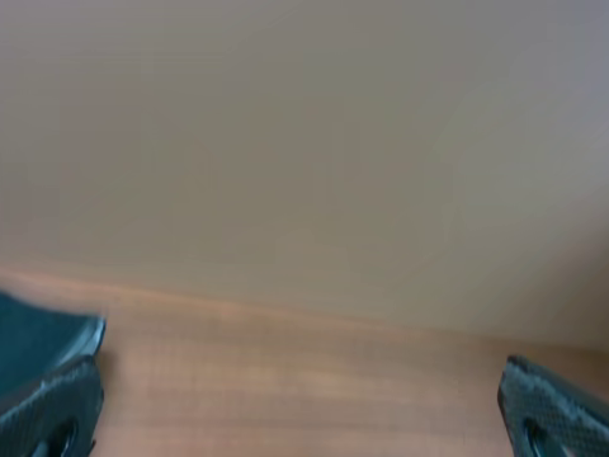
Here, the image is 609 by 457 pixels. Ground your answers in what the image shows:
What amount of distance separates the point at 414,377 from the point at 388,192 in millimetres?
290

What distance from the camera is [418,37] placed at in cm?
51.7

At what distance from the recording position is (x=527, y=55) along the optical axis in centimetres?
55.3

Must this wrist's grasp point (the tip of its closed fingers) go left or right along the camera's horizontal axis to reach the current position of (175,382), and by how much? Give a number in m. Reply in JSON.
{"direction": "left", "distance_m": 0.154}

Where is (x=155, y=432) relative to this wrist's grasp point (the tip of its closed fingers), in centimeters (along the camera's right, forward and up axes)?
(-15.5, 33.3, -18.0)

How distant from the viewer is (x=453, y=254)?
701 mm

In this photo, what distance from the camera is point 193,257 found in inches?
24.23

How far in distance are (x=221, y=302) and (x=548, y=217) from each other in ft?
1.865

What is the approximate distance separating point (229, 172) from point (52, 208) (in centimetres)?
23.8

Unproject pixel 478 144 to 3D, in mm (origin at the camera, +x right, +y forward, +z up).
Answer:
(258, 608, 125)

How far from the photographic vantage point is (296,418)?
1.642 ft

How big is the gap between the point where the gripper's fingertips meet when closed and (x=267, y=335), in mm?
544

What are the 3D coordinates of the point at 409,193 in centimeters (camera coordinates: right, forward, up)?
(15.9, 62.8, 5.3)

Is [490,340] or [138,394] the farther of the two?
[490,340]

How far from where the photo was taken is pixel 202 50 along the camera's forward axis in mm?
483

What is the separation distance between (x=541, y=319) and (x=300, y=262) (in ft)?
1.743

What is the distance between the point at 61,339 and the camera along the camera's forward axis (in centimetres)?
40.8

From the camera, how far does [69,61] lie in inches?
18.32

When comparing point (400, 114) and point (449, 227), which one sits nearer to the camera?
point (400, 114)

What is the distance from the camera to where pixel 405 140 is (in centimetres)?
58.5

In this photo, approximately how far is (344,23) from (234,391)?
468mm

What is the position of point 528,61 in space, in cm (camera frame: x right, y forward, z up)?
(30.5, 55.8, 22.8)

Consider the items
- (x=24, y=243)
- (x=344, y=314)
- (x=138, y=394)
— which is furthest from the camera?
(x=344, y=314)

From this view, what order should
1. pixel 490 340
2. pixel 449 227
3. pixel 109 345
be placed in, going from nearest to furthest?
1. pixel 109 345
2. pixel 449 227
3. pixel 490 340

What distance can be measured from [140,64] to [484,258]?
0.611 metres

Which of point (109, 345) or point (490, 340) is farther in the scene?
point (490, 340)

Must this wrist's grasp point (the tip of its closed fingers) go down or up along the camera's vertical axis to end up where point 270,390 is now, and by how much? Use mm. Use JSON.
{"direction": "down", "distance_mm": 174}
